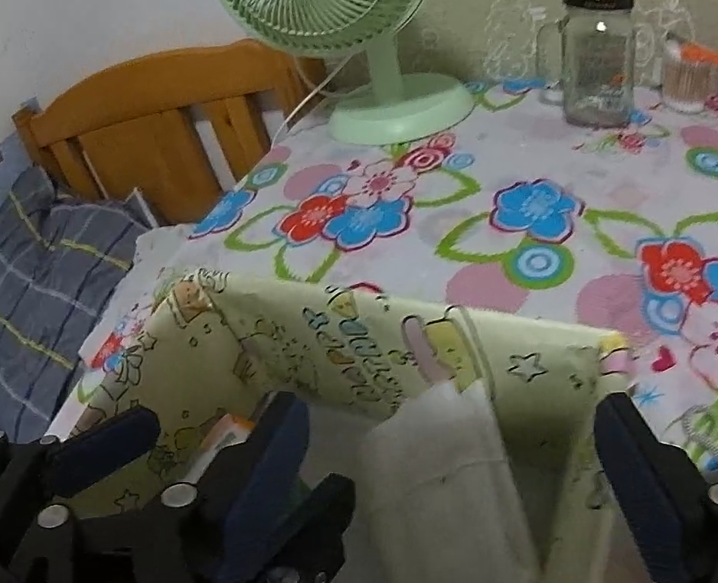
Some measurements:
| farthest of the spot at column 279, row 35 and the spot at column 98, row 89 | The spot at column 98, row 89. |
| distance from camera to the spot at column 240, row 240 | 0.42 metres. |
| estimated depth of the spot at column 158, row 101 | 0.76 metres. |
| range to the spot at column 336, row 190 | 0.44 metres. |
| larger camera distance the spot at column 558, row 360 or the spot at column 217, row 122 | The spot at column 217, row 122. |
| est. distance the spot at column 217, row 122 to the spot at column 279, row 35 | 0.39 metres. |
